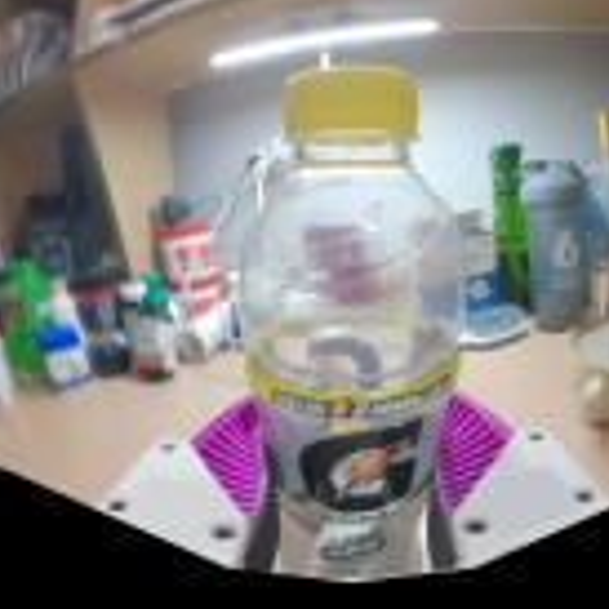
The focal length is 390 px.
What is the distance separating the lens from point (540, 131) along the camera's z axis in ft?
1.966

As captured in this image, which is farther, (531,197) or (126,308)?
(126,308)

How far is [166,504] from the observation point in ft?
0.256

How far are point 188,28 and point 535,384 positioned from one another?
59.8cm

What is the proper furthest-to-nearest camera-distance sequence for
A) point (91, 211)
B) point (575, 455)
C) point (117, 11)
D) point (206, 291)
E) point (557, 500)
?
point (91, 211) → point (206, 291) → point (117, 11) → point (575, 455) → point (557, 500)

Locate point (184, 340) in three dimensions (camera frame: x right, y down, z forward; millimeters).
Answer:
(-172, 56, 540)

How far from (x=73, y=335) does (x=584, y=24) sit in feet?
3.063

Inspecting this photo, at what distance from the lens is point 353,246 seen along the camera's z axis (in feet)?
0.255

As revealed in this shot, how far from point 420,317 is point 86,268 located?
2.503 ft

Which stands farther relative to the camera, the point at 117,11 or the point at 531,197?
the point at 531,197

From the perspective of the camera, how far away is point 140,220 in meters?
0.640

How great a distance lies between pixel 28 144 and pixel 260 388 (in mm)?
967

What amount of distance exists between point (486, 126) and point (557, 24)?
257mm

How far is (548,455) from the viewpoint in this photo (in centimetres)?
8.1

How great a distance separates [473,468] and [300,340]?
5.9 centimetres

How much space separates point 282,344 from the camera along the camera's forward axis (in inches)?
3.46

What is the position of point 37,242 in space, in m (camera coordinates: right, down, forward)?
(-0.517, -0.086, 0.605)

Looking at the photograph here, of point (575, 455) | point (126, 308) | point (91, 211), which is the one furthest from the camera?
point (91, 211)

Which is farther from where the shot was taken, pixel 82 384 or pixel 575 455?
pixel 82 384

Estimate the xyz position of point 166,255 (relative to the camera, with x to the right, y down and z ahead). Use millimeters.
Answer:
(-245, -77, 653)

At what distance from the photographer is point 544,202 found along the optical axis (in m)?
0.393

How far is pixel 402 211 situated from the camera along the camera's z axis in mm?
80

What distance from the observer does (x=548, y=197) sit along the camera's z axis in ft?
1.270
